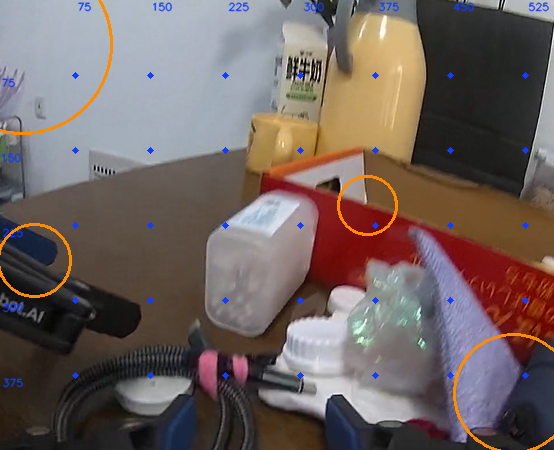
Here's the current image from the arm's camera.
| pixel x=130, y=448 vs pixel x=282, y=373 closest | pixel x=130, y=448 |
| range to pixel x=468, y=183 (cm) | 44.6 |
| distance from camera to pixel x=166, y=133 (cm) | 112.9 |
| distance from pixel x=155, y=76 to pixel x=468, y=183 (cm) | 92.7 |
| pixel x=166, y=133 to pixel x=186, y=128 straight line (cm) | 7.8 |
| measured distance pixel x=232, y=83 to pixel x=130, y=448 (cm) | 98.0 |
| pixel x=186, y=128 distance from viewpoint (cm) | 108.6 |
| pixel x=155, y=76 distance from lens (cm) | 110.5 |
